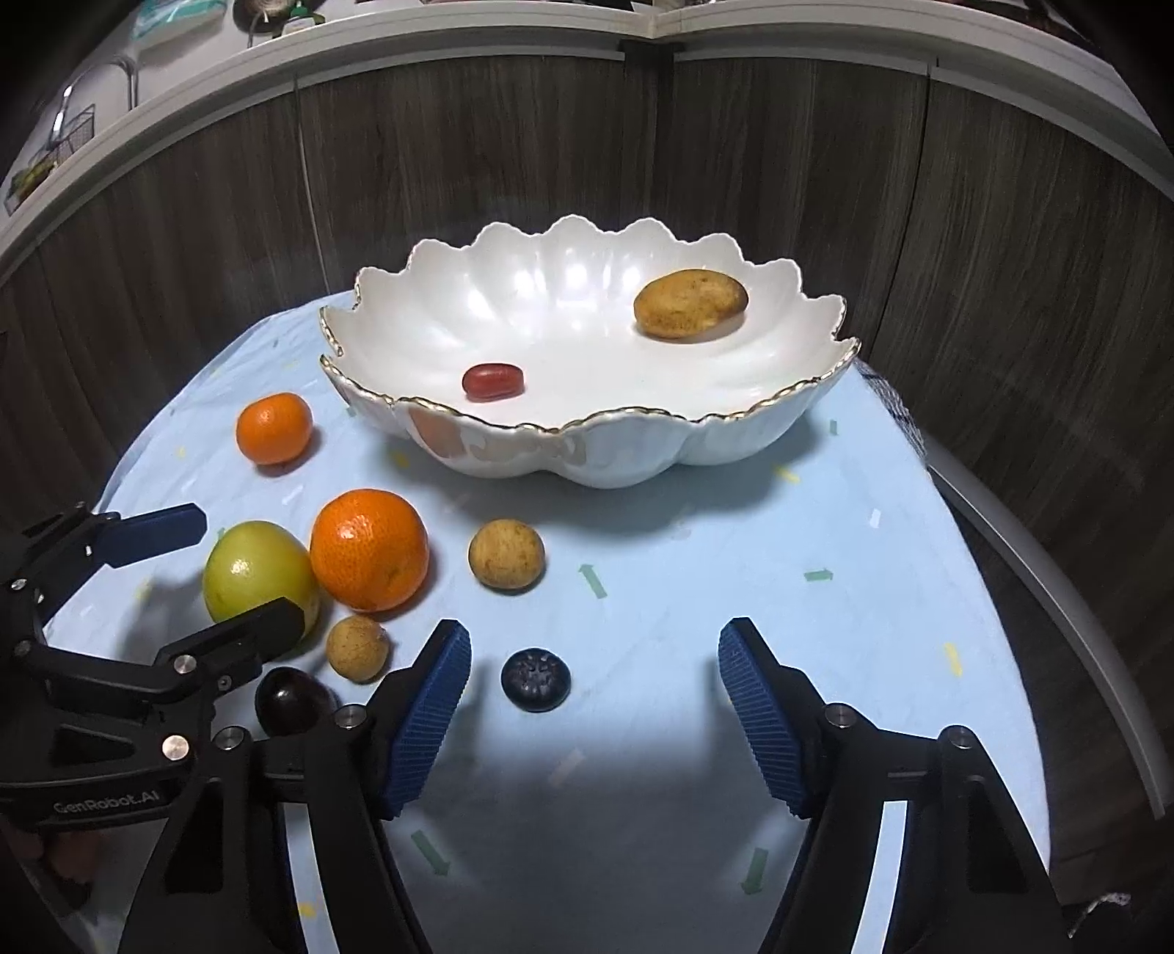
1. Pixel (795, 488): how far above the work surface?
about 0.0 inches
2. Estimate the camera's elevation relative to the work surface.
about 5.6 inches
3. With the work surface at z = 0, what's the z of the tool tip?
about 0.9 inches
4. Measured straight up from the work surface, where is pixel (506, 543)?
about 0.7 inches
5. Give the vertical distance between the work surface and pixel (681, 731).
about 0.0 inches
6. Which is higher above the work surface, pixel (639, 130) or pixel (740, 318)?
pixel (639, 130)
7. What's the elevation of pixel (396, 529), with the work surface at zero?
about 1.3 inches
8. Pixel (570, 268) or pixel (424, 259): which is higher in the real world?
pixel (424, 259)
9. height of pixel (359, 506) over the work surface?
about 1.6 inches
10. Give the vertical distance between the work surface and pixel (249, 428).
about 1.4 inches
